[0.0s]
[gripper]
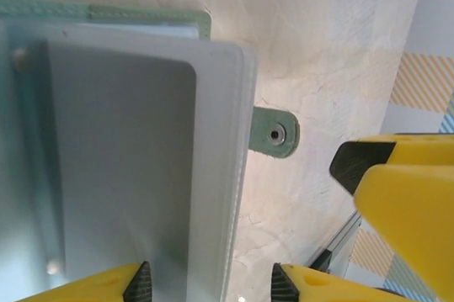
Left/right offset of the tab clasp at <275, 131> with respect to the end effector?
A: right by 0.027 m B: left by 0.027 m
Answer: A
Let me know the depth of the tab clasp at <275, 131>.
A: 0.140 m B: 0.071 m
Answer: A
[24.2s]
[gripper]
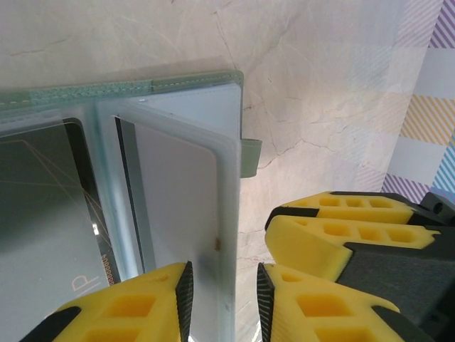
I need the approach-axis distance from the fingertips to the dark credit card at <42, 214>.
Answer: 0.011 m
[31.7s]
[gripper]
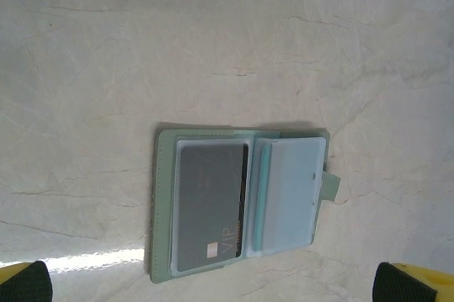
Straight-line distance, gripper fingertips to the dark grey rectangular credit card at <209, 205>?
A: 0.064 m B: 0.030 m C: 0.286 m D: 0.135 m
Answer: D
